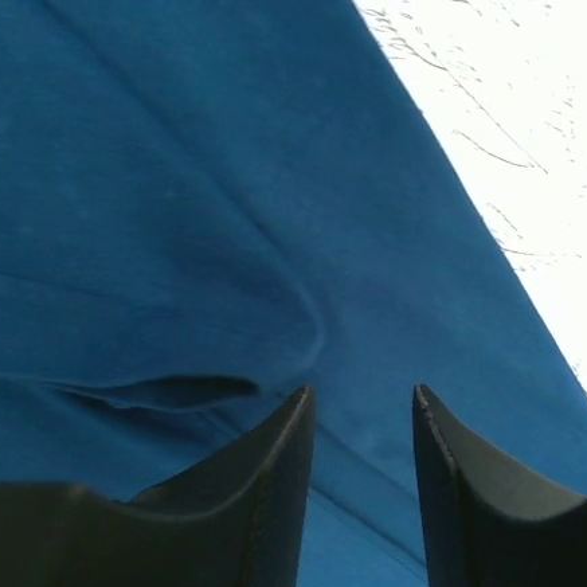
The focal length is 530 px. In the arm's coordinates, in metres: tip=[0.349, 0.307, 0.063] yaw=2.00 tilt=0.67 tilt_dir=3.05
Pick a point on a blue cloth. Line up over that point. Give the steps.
Blue cloth: at (195, 194)
Spot straight below the gripper: (323, 352)
Offset right in the picture ≈ -0.038 m
Offset up in the picture ≈ 0.054 m
Picture right, in the arm's axes = (cos(yaw), sin(yaw)) = (cos(2.00), sin(2.00)) = (-0.416, 0.909)
Picture up, in the arm's axes = (-sin(yaw), cos(yaw)) = (-0.909, -0.416)
Move = offset right * picture right + offset up * picture up = -0.038 * (-0.416, 0.909) + 0.054 * (-0.909, -0.416) = (-0.033, -0.057) m
Target = tip + move = (0.349, 0.307) + (-0.033, -0.057) = (0.316, 0.250) m
Length of the move = sqrt((-0.033)^2 + (-0.057)^2) = 0.066 m
Lined up before the move (within 0.02 m)? 0.066 >= 0.02, so no
